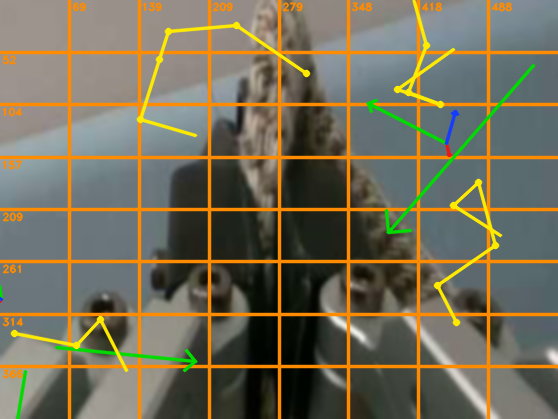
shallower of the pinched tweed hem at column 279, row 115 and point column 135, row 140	the pinched tweed hem at column 279, row 115
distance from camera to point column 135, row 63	643 mm
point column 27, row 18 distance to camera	604 mm
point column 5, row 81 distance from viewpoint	617 mm
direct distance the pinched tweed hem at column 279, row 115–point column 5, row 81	606 mm
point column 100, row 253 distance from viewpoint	557 mm
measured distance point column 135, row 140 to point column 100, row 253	99 mm
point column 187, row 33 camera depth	646 mm
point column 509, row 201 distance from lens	625 mm
